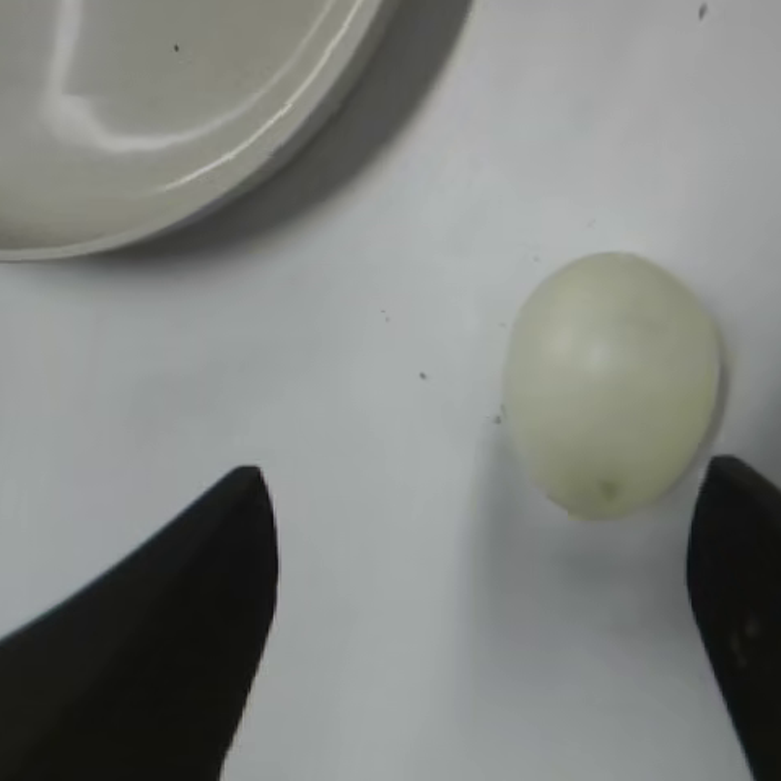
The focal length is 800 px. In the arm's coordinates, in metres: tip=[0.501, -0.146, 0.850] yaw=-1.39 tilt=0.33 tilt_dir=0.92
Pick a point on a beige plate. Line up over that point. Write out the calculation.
Beige plate: pixel (122, 114)
Going straight down, the gripper lands at: (547, 411)
Gap right in the picture ≈ -0.111 m
Gap up in the picture ≈ 0.070 m
Picture right, in the arm's axes = (cos(yaw), sin(yaw)) = (cos(-1.39), sin(-1.39)) = (0.180, -0.984)
Picture up, in the arm's axes = (-sin(yaw), cos(yaw)) = (0.984, 0.180)
Move = gap right × picture right + gap up × picture up = -0.111 × (0.180, -0.984) + 0.070 × (0.984, 0.180) = (0.049, 0.122) m
Target = tip + move = (0.501, -0.146) + (0.049, 0.122) = (0.550, -0.024) m
Distance to move = √(0.049² + 0.122²) = 0.131 m
Lined up before the move (within 0.02 m)? 0.131 ≥ 0.02, so no
